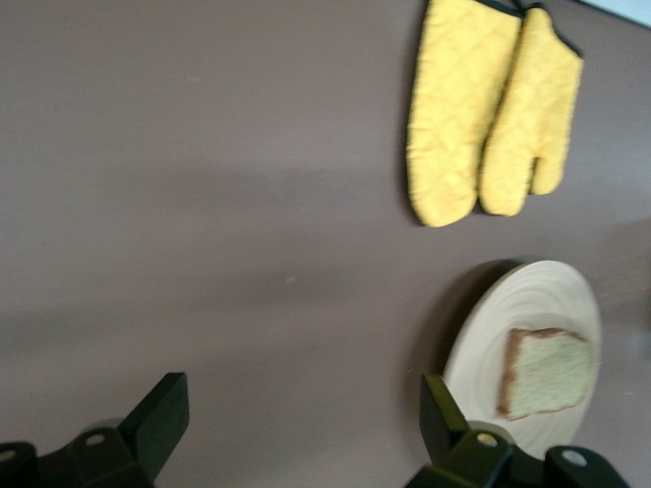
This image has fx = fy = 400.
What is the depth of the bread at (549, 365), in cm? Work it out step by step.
Real span ~ 11.5 cm
Edges: (543, 411), (555, 328)
Span in the image = sqrt((555 - 543)**2 + (411 - 328)**2) = 84 px
Distance = focal length * real span / span in the image = 400 * 11.5 / 84 = 54.8 cm
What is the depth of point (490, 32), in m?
0.401
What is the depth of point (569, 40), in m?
0.461
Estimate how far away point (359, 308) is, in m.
0.396
